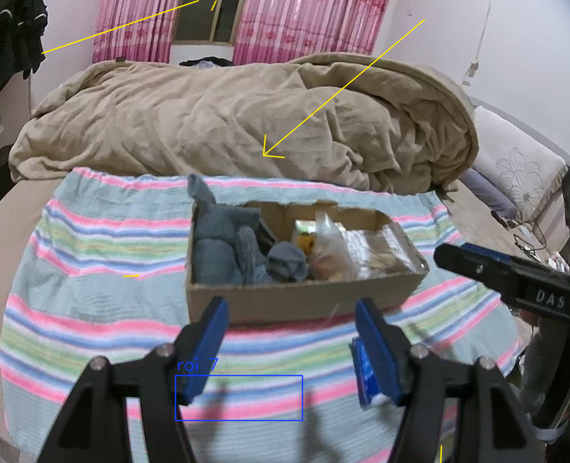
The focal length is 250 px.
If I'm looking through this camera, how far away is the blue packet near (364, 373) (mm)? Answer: 191
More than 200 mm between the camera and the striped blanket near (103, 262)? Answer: yes
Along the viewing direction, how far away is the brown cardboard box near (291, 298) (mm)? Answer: 205
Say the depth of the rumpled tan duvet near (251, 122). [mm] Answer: 427
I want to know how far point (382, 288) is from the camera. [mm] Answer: 233
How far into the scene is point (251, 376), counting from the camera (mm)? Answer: 189
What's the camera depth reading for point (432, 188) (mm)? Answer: 734
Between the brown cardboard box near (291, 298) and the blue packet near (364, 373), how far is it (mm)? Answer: 100
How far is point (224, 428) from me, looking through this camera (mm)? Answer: 146
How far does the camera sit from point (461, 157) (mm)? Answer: 545
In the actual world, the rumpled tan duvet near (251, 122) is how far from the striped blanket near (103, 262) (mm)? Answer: 344
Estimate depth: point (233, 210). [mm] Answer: 248
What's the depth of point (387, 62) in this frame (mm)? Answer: 415
